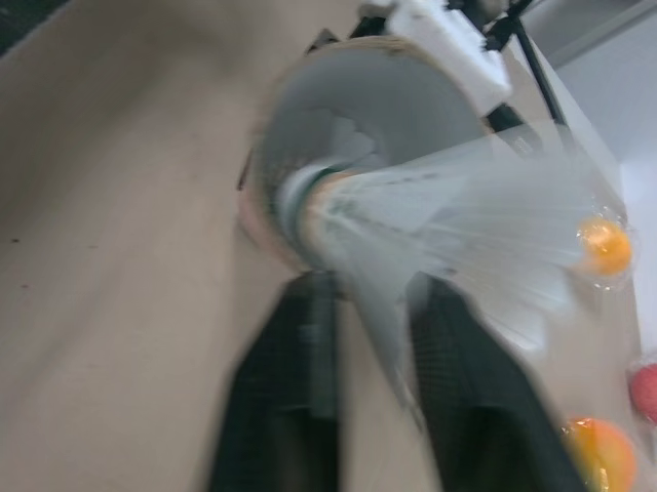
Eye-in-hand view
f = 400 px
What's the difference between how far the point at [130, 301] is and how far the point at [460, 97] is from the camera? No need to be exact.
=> 36mm.
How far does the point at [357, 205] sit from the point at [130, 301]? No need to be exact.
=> 122mm.
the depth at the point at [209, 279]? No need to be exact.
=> 205mm.
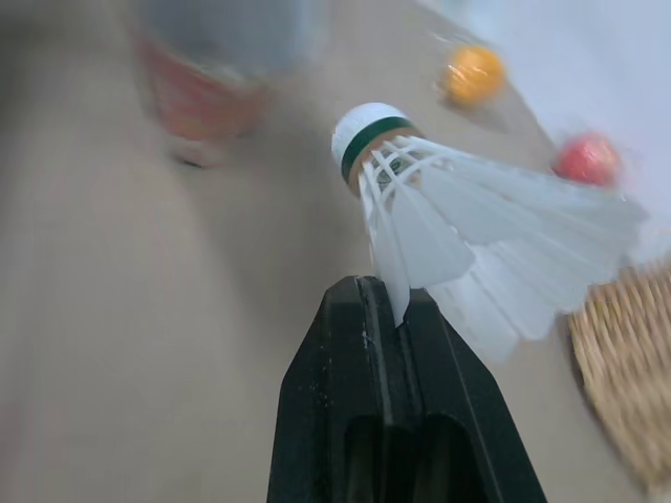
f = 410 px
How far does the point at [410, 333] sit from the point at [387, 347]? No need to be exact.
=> 5mm.
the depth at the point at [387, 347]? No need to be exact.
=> 66mm.
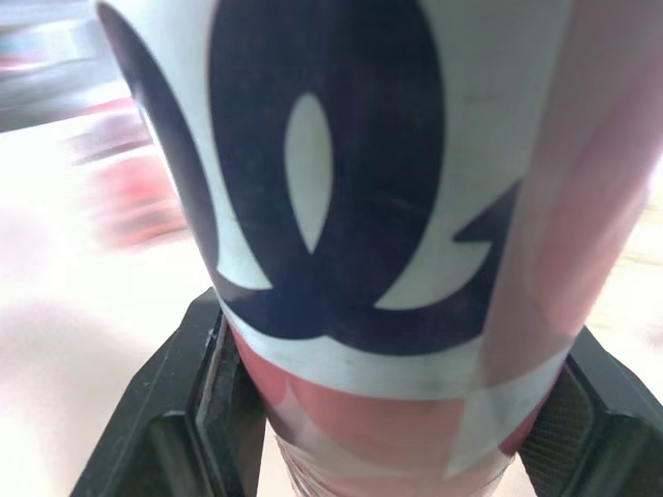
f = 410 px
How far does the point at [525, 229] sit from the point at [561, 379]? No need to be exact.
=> 32mm.
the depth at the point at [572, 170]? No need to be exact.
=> 43mm.
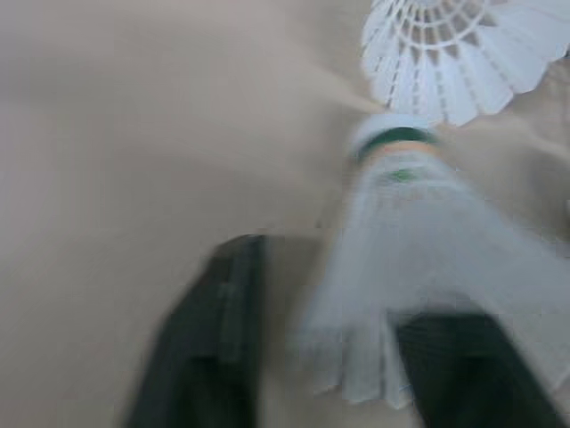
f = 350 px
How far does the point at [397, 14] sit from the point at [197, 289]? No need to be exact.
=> 147mm.
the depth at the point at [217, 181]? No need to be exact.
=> 109mm.
